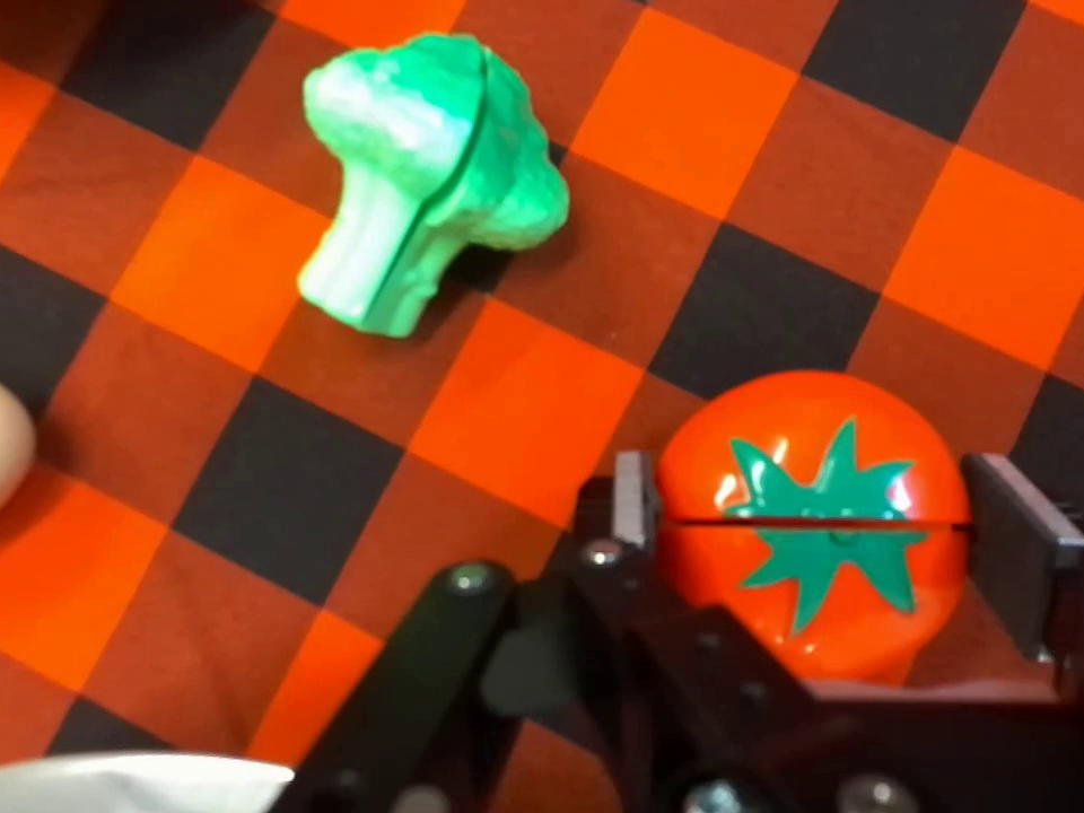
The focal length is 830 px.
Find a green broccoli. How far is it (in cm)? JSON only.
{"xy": [420, 116], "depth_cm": 14.7}
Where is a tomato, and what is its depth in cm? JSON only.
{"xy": [812, 489], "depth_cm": 14.8}
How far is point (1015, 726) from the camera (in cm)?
9.3
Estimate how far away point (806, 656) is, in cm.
14.6
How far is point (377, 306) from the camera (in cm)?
17.1
